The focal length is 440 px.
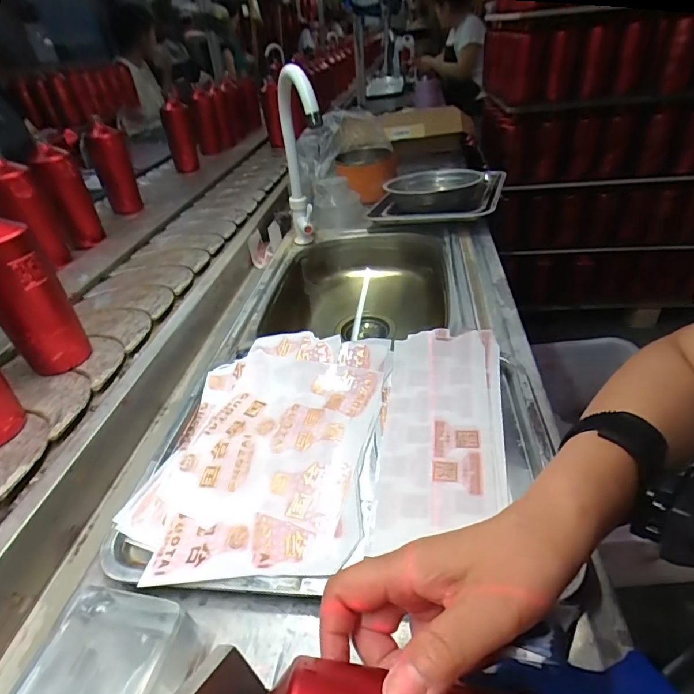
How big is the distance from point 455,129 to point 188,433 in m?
1.256

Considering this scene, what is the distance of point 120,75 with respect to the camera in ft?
6.987

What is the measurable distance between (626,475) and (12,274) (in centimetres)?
61.3

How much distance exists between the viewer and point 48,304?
21.30 inches

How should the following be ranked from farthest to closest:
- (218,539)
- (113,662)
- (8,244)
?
1. (8,244)
2. (218,539)
3. (113,662)

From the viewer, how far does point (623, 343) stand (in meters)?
1.225

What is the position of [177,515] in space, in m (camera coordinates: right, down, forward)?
(-0.156, 0.154, 0.405)

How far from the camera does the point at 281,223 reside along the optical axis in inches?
36.58

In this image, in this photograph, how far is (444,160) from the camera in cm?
138.8

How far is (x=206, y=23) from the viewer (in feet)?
6.089

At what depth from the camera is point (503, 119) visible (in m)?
1.565

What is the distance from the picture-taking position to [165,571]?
1.151ft

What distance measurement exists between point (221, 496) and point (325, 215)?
2.251 ft

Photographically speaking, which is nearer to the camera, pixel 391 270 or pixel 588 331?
pixel 391 270

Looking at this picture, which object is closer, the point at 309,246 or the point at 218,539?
the point at 218,539

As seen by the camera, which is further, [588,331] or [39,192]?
[588,331]

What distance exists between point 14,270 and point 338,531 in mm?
457

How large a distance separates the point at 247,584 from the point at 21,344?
1.422 ft

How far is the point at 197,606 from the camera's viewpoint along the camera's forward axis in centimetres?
34.6

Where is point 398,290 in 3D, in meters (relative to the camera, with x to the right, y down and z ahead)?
(0.095, -0.104, 0.811)

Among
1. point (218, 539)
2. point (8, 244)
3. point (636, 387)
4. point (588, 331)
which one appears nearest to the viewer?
point (636, 387)

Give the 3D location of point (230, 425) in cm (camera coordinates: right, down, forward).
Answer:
(-13.0, 8.8, 49.4)

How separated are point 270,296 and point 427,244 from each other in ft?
1.130
